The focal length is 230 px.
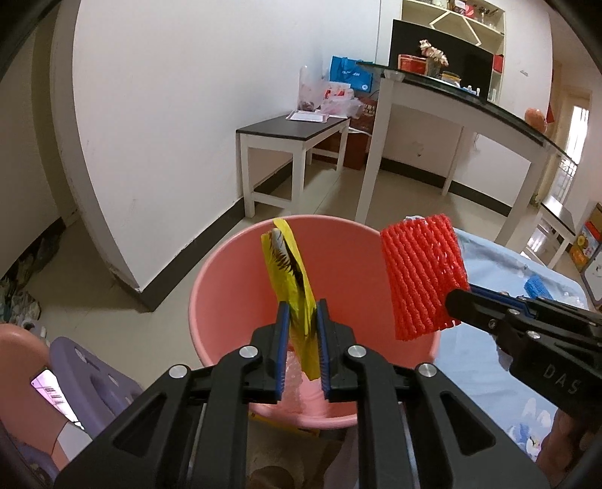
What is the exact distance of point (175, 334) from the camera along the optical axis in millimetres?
641

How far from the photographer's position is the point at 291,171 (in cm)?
155.6

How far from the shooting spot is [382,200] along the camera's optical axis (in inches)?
55.75

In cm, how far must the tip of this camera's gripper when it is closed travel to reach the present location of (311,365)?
3.3

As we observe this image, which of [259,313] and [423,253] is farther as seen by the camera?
[259,313]

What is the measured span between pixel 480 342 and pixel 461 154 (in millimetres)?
1850

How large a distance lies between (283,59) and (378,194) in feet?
3.412

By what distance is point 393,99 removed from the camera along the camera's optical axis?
1.828ft

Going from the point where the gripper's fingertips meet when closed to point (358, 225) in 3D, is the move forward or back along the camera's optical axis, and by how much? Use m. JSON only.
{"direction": "forward", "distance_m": 0.135}

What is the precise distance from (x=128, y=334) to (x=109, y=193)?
487mm

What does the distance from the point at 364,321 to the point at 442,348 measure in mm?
127

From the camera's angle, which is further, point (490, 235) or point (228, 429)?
point (490, 235)

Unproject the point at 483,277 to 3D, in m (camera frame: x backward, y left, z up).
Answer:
(-0.259, -0.262, -0.043)

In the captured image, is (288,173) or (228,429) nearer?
(228,429)

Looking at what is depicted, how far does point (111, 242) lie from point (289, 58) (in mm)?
1252

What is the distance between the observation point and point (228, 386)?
0.198 feet

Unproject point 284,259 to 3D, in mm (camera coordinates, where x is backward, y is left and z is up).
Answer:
(-125, 10, -6)

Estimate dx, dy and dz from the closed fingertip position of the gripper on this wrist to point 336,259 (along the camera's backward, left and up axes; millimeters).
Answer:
(-155, -43, 20)

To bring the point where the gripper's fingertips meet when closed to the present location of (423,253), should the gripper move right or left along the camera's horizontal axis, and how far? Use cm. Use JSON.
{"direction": "right", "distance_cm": 8.8}

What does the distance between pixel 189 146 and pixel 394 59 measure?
1366mm

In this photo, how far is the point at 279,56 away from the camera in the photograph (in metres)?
0.897

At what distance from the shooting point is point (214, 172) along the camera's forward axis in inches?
33.03

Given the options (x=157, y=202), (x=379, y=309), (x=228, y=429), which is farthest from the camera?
(x=157, y=202)

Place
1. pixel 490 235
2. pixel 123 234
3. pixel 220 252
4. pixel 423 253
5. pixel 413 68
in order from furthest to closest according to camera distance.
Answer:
1. pixel 490 235
2. pixel 413 68
3. pixel 123 234
4. pixel 220 252
5. pixel 423 253

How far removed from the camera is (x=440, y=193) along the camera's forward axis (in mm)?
1605

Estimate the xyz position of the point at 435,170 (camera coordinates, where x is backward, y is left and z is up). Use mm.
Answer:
(-1628, -1105, 645)

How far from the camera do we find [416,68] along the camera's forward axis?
3.236ft
